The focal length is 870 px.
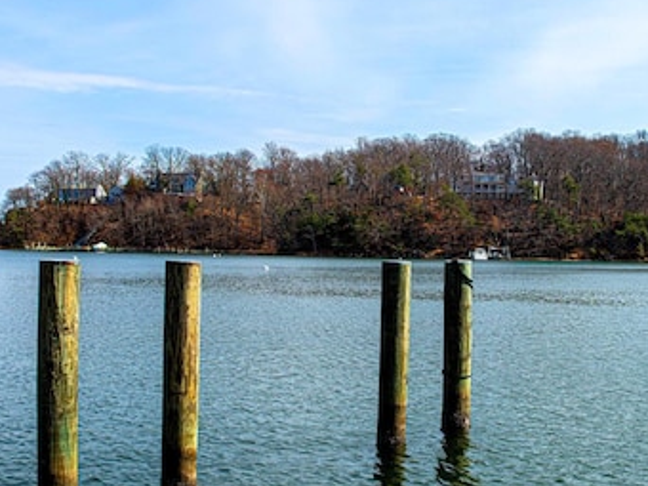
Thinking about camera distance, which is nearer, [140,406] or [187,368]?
[187,368]

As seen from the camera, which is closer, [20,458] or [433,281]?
[20,458]

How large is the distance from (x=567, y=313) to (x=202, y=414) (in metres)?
27.8

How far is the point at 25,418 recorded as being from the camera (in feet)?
52.8

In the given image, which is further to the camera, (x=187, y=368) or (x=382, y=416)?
(x=382, y=416)

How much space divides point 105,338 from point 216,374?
8230 mm

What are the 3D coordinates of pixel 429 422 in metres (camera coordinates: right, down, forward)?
(1.94, 3.29, 15.80)

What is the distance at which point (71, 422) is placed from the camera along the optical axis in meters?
9.40

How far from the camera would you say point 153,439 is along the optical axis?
14354 mm

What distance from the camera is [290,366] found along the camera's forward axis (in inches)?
879

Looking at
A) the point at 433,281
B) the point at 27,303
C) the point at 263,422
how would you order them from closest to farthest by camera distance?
the point at 263,422 → the point at 27,303 → the point at 433,281

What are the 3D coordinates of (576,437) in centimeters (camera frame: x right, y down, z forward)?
(439, 339, 1477)

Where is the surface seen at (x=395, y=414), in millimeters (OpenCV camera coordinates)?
(1097, 2625, 13229)

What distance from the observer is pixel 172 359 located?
33.1 feet

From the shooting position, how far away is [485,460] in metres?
13.2

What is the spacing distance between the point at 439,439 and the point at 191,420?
5415 mm

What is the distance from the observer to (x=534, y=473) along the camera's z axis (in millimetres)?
12547

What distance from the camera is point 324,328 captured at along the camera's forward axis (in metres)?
32.0

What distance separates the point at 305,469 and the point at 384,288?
114 inches

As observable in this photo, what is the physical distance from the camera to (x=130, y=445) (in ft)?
45.9

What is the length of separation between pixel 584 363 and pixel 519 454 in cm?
1111

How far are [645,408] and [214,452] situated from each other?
29.6 feet

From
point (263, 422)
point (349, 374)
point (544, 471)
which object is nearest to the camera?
point (544, 471)
